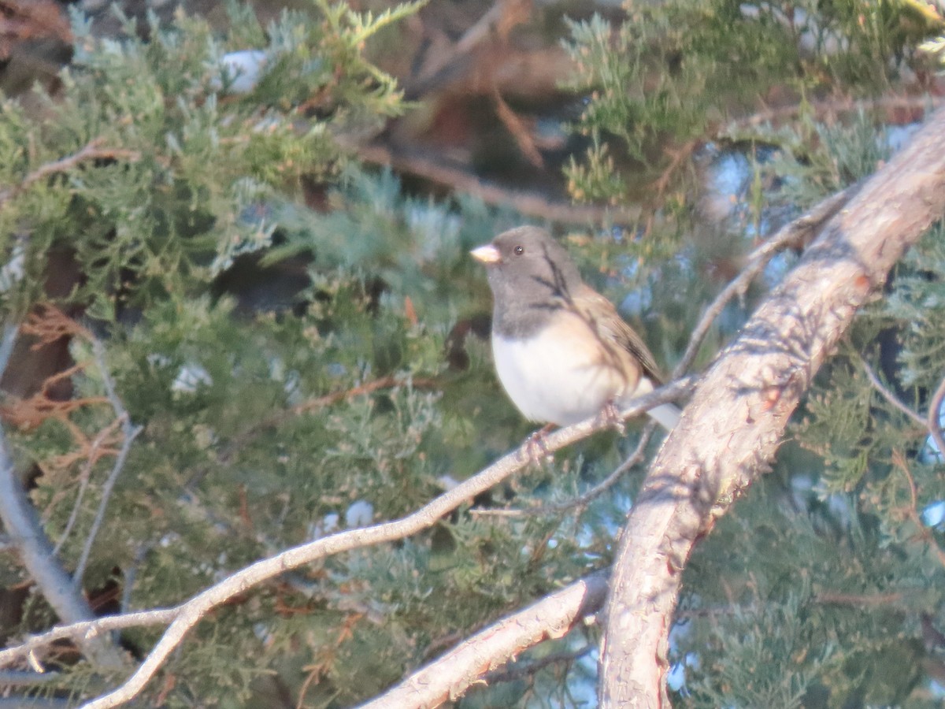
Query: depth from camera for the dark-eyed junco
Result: Looking through the camera, the dark-eyed junco is about 77.8 centimetres away.
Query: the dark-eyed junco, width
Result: The real width of the dark-eyed junco is roughly 6.5 centimetres.
